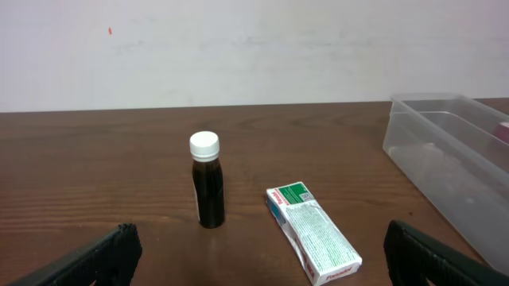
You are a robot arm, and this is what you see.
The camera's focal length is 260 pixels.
If the gripper moved right, as seen from its wrist camera, would that carry it toward the small dark bottle at (203, 141)?
No.
Suppose the box at (331, 260) gets flicked horizontally so it leaves the picture as soon as possible. Does it go left or right?
Right.
The box at (331, 260) gets reached by a sideways scan starting at the image centre if the scan goes which way, left or right?
Right.
